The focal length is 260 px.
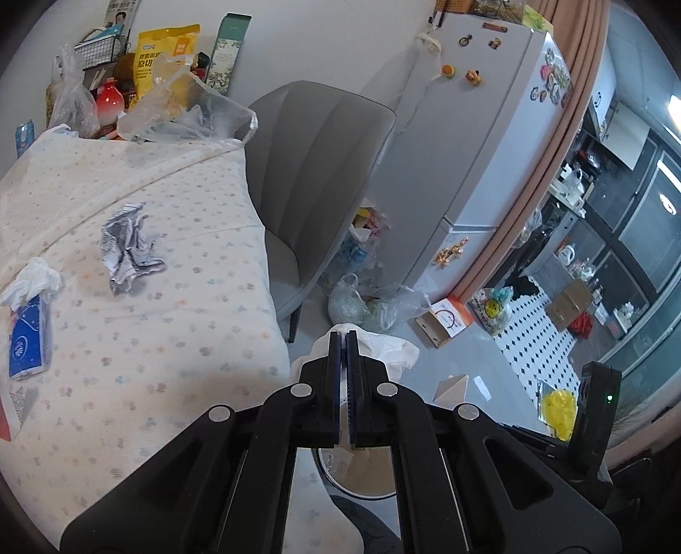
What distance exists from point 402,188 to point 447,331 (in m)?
0.706

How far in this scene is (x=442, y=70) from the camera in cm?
72.1

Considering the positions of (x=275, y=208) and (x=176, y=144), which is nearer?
(x=176, y=144)

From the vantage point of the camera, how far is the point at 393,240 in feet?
3.813

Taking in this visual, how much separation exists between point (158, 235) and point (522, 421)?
166.3 centimetres

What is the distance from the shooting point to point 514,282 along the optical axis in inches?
74.86

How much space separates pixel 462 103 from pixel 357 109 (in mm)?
463

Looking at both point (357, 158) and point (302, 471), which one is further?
point (357, 158)

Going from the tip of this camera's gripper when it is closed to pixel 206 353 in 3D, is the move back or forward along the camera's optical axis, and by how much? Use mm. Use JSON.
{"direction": "forward", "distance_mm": 45}

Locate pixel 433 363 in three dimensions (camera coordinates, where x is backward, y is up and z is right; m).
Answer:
(-1.151, -0.436, 0.446)

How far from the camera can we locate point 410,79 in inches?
34.65

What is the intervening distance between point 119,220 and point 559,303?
2.770 metres

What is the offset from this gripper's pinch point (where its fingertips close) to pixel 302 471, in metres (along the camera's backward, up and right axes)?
(-0.008, -0.100, -0.026)

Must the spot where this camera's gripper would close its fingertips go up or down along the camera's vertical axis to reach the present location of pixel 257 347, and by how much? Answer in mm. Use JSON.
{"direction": "down", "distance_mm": 25}

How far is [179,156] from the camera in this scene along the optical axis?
1.111ft

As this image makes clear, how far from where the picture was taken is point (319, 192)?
0.634 m

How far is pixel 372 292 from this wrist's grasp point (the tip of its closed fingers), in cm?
100.4

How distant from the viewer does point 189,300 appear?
7.95 inches

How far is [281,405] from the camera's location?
0.070 metres

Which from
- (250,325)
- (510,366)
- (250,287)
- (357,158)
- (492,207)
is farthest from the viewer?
(510,366)

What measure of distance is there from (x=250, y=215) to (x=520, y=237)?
145.7 cm

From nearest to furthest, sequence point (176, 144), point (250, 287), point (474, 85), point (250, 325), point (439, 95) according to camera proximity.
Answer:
point (250, 325), point (250, 287), point (176, 144), point (474, 85), point (439, 95)

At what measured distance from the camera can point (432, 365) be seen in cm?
114.3

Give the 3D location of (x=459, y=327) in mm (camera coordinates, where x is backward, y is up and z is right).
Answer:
(-1229, -281, 615)

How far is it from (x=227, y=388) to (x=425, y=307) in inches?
36.32

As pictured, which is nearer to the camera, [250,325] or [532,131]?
[250,325]

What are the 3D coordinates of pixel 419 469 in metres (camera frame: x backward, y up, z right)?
(-0.046, -0.045, 0.018)
